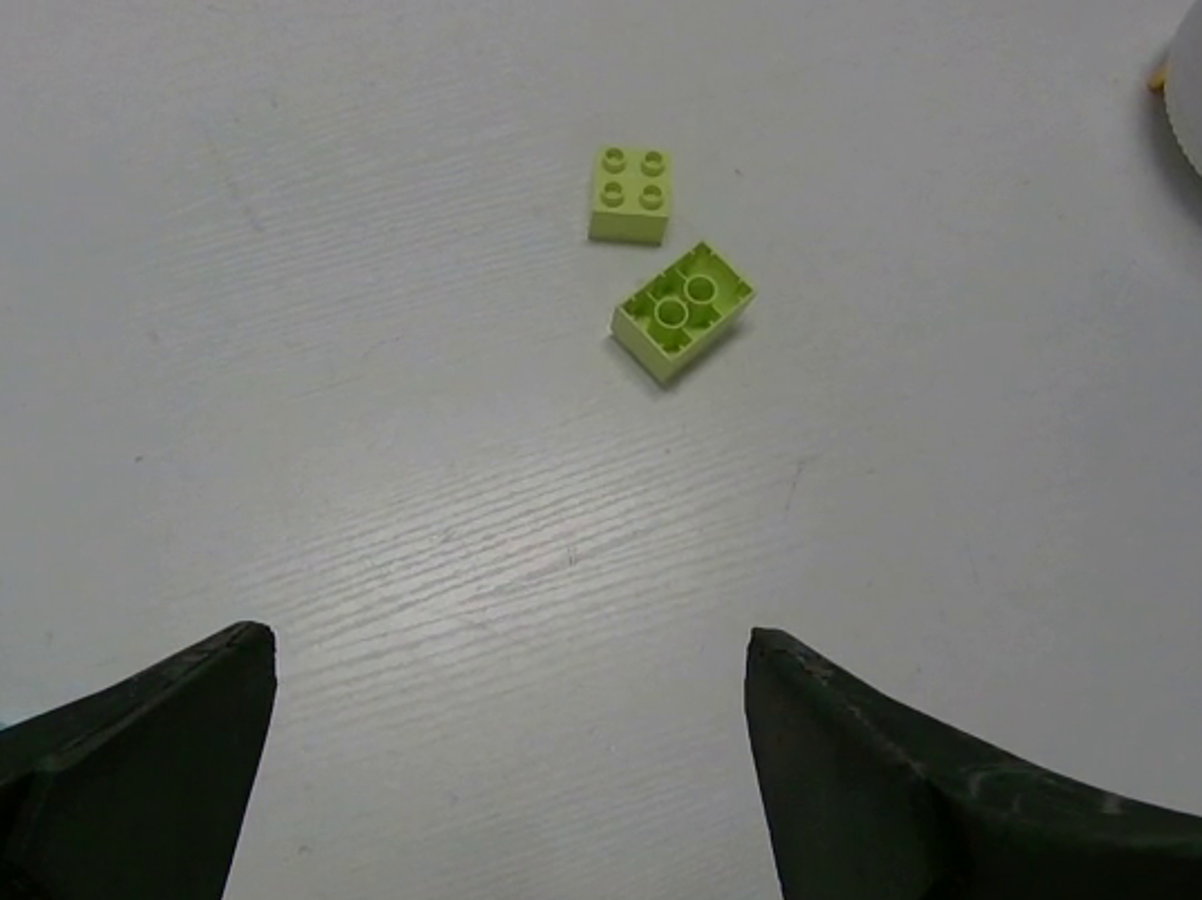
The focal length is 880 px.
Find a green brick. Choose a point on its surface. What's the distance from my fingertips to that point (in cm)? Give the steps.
Where the fingertips would meet: pixel (505, 643), depth ≈ 14.9 cm
Green brick: pixel (684, 311), depth ≈ 34.1 cm
Forward = object depth - fingertip depth = 34.1 - 14.9 = 19.2 cm
Right of the fingertips ≈ 6.3 cm
Down from the fingertips ≈ -10.8 cm
Straight-line distance = √(forward² + right² + down²) = √(19.2² + 6.3² + (-10.8)²) = 22.9 cm
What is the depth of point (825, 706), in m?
0.106
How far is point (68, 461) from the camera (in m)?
0.340
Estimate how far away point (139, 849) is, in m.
0.101
